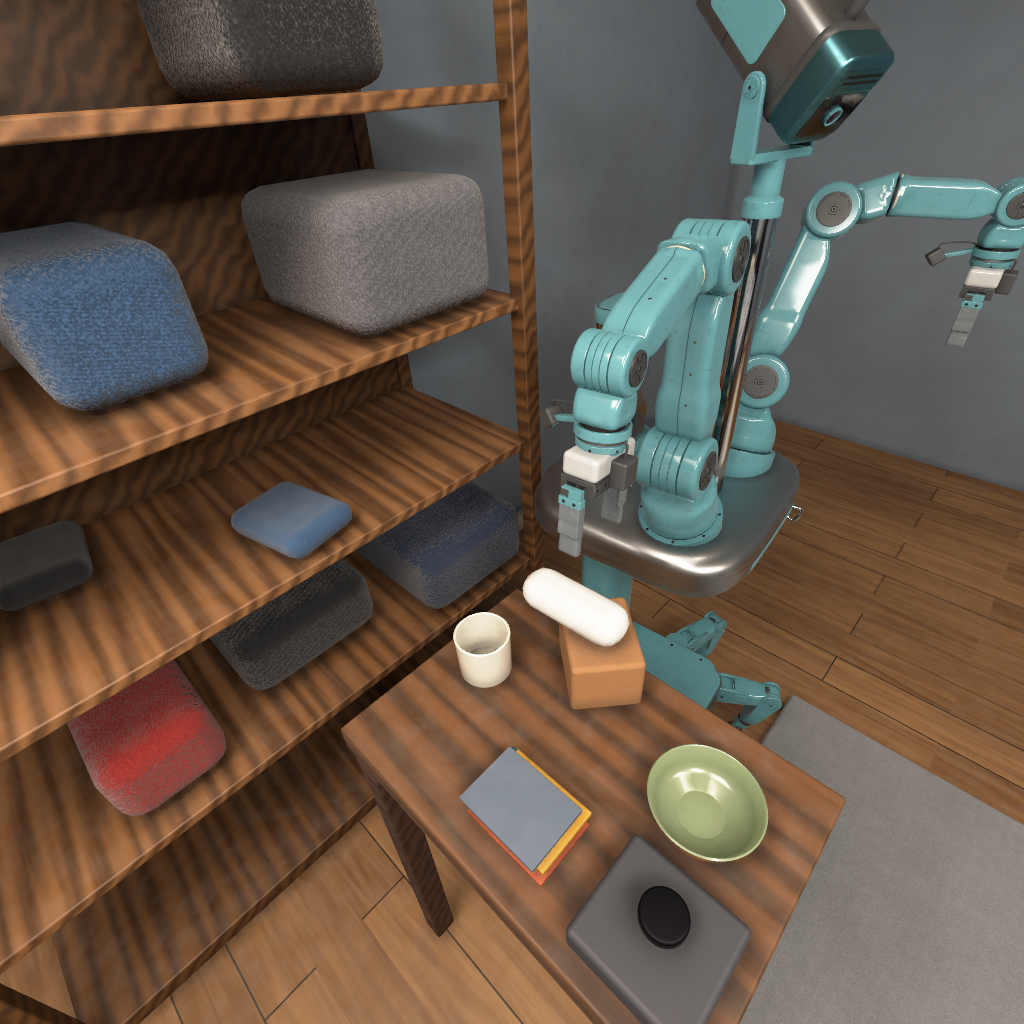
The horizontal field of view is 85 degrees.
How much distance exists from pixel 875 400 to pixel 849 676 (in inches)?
64.36

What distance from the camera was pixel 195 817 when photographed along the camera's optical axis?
3.755ft

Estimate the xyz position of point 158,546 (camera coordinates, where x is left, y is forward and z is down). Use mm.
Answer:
(751, 1189, 73)

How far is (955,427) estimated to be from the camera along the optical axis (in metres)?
2.64

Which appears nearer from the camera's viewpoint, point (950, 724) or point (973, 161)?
point (950, 724)

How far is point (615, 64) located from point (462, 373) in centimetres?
119.3

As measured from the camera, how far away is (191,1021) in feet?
4.11

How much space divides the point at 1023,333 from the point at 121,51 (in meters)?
3.11

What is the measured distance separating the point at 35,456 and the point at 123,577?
1.332ft

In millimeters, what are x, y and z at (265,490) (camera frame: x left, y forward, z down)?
(589, 1338, -51)

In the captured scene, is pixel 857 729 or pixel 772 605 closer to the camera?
pixel 857 729

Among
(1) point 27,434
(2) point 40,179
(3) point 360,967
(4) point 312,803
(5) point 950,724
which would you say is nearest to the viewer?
(1) point 27,434

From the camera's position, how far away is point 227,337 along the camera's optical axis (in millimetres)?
1142

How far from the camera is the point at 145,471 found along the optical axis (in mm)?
1318

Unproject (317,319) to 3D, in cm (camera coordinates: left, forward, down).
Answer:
(40.1, 115.4, -39.7)

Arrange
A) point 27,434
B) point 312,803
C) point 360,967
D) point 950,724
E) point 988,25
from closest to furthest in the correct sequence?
point 27,434 < point 360,967 < point 312,803 < point 950,724 < point 988,25

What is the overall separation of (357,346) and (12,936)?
1.22 meters

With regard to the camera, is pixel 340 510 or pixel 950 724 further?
pixel 950 724

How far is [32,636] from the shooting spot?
100.3 centimetres

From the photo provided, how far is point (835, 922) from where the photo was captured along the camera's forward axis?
1.30 m

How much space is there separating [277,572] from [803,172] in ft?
9.45

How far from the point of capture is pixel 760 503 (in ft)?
3.66

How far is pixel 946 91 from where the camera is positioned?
7.032 ft
